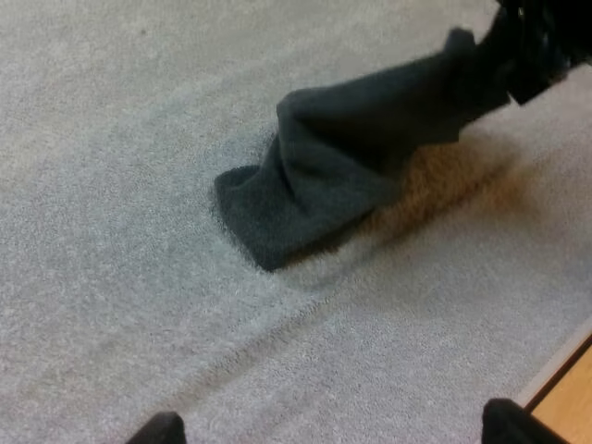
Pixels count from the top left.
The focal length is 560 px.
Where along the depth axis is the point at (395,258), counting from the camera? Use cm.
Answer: 43.7cm
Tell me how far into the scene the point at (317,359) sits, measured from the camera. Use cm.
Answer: 38.2cm
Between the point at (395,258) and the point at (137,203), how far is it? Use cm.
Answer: 20.2cm
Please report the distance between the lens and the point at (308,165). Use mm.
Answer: 420mm
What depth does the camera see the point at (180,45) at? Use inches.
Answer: 20.8in
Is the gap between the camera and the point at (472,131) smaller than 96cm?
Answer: Yep
